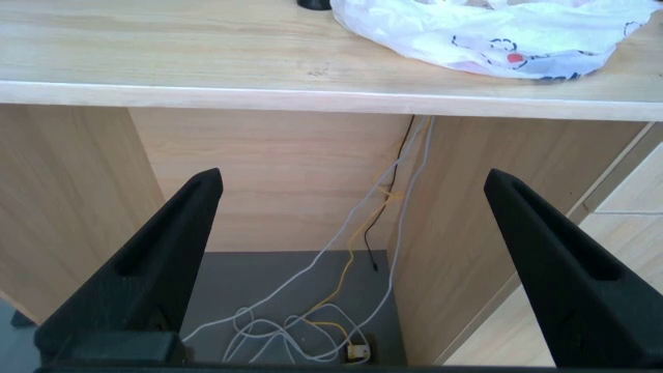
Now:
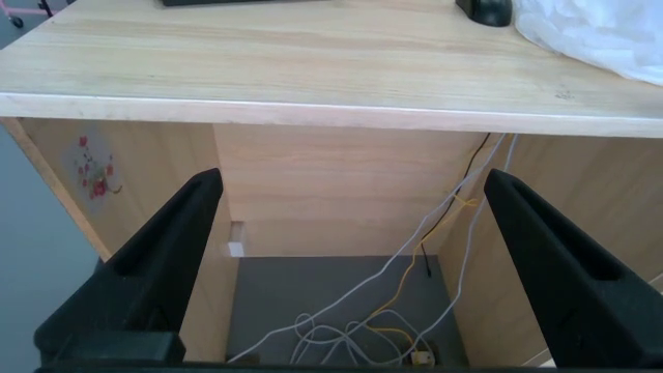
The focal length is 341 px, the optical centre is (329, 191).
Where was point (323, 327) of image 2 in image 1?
[262, 321]
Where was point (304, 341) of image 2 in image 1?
[240, 335]
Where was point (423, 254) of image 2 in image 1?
[366, 249]
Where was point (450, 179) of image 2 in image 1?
[382, 172]
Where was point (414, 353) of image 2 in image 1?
[350, 347]
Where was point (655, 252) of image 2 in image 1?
hidden
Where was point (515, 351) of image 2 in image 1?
[436, 343]
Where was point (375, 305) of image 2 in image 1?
[316, 298]
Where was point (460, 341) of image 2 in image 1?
[399, 335]
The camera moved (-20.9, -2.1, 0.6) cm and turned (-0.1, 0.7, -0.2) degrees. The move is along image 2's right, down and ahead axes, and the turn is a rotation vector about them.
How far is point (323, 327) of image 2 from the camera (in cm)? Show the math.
In image 1: (262, 321)
Lens distortion: small
Without the rotation = (262, 321) rotated by (0.1, -0.7, 0.2) degrees = (257, 320)
Disparity in x = 257 - 323 = -66 px
Pixels from centre = 257 - 329 = -72 px
Depth = (focal length * move right - pixels from centre * move ahead) / disparity = (341 * (-20.9) - (-72) * 0.6) / (-66) = (-7126.9 - (-43.2)) / (-66) = -7083.7 / (-66) = 107.3 cm
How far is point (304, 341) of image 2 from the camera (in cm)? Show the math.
In image 1: (240, 335)
Lens distortion: small
Without the rotation = (240, 335) rotated by (0.1, -0.7, 0.2) degrees = (235, 334)
Disparity in x = 235 - 304 = -69 px
Pixels from centre = 235 - 329 = -94 px
Depth = (focal length * move right - pixels from centre * move ahead) / disparity = (341 * (-20.9) - (-94) * 0.6) / (-69) = (-7126.9 - (-56.4)) / (-69) = -7070.5 / (-69) = 102.5 cm
